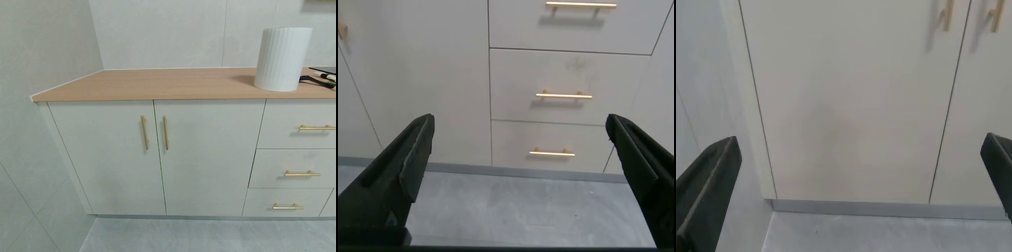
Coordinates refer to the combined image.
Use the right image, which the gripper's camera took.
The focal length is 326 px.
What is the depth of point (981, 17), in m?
0.54
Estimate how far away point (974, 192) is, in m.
0.78
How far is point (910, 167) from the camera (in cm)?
74.0
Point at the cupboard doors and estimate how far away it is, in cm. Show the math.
Pixel: (850, 76)
Opposite edges: (757, 89), (951, 89)
Span in the image = 951 - 757 = 194 px
True span: about 37.3 cm
Depth = focal length * true span / span in the image = 326 * 37.3 / 194 = 62.7 cm
